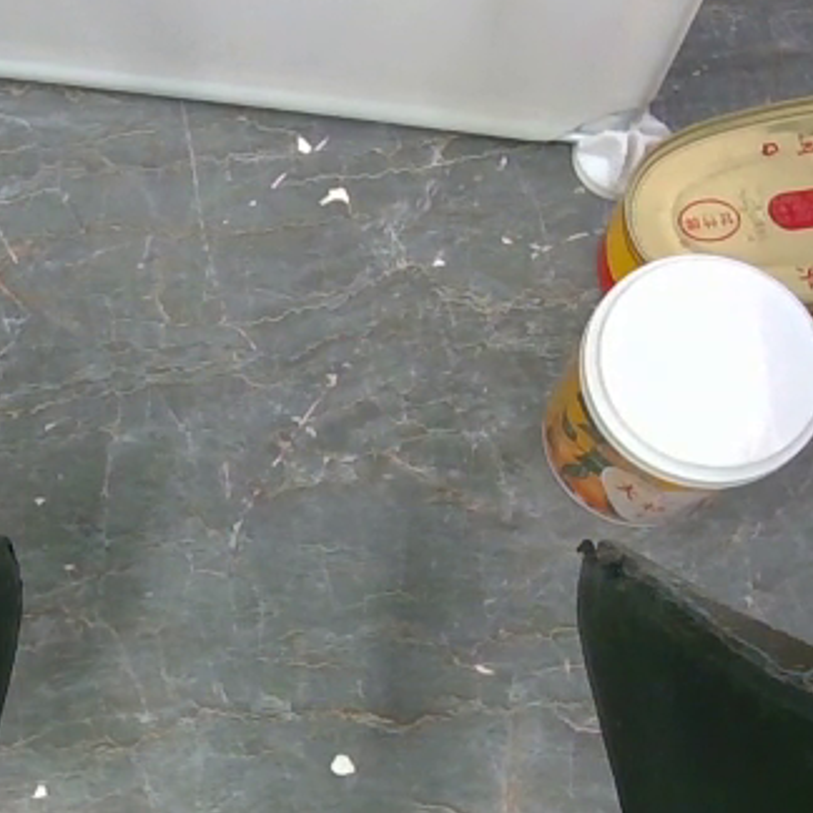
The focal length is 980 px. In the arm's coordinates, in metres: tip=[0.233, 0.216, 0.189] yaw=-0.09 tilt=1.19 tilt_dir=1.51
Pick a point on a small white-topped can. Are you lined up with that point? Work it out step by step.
Small white-topped can: at (693, 387)
Where the gripper would land if it went straight down: (336, 678)
Error right in the picture ≈ 0.099 m
Error up in the picture ≈ 0.069 m
Picture right, in the arm's axes = (cos(yaw), sin(yaw)) = (cos(-0.09), sin(-0.09)) = (0.996, -0.090)
Picture up, in the arm's axes = (-sin(yaw), cos(yaw)) = (0.090, 0.996)
Move = error right · picture right + error up · picture up = 0.099 · (0.996, -0.090) + 0.069 · (0.090, 0.996) = (0.105, 0.060) m
Target = tip + move = (0.233, 0.216) + (0.105, 0.060) = (0.338, 0.276) m
Length of the move = √(0.105² + 0.060²) = 0.121 m
Lined up (within 0.02 m)? 0.121 ≥ 0.02, so no
